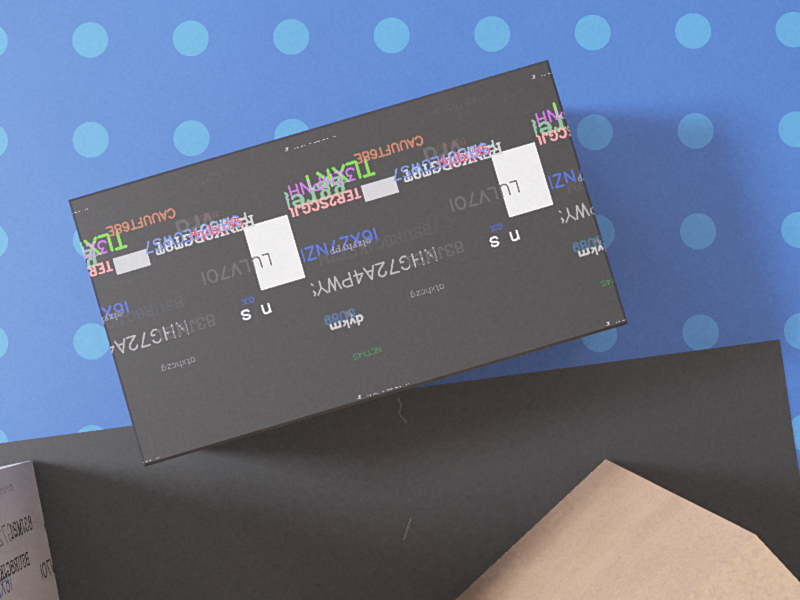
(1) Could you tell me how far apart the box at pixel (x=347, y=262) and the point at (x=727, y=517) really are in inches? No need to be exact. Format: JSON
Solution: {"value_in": 6}
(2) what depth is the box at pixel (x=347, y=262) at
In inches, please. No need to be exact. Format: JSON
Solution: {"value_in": 13}
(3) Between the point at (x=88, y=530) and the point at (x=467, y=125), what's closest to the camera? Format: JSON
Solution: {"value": "point at (x=467, y=125)"}
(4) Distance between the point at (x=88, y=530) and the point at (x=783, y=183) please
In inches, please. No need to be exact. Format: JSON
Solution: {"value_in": 10}
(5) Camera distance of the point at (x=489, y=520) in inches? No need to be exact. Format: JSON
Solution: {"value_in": 16}
